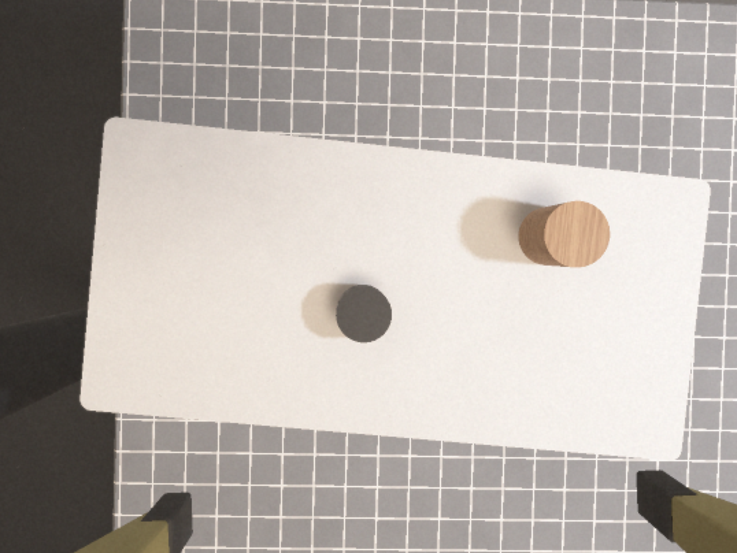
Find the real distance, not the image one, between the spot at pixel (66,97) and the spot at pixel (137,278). around 33.1 inches
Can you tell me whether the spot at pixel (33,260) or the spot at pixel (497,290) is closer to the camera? the spot at pixel (497,290)
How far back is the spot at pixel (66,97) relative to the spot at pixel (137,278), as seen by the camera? around 26.5 inches
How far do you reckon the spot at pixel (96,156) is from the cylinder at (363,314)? around 35.1 inches
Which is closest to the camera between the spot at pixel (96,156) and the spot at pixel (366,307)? the spot at pixel (366,307)
